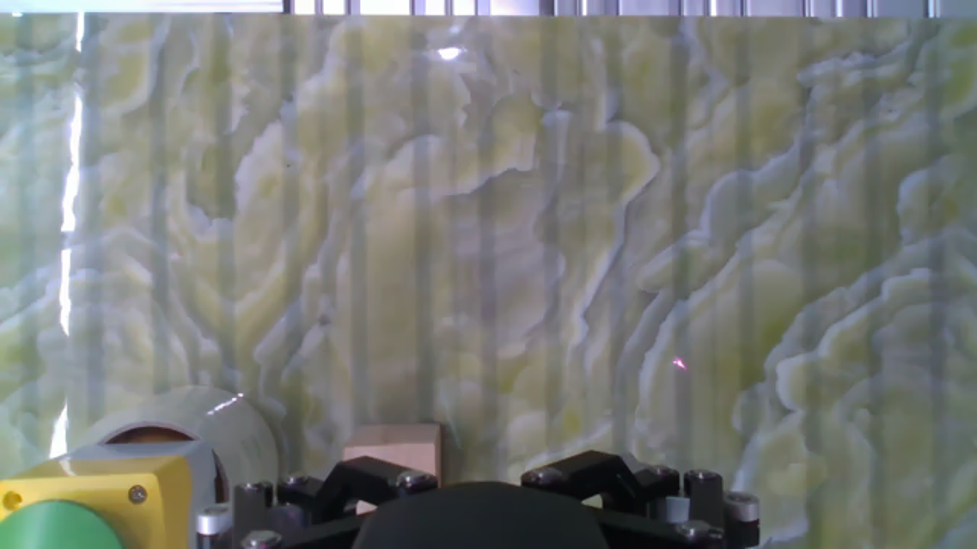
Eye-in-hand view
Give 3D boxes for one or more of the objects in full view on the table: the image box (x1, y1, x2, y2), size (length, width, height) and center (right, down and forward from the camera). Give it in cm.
- white tape roll: [84, 386, 281, 494], [9.3, 3.7, 5.9], [-16.3, 8.7, 39.8] cm

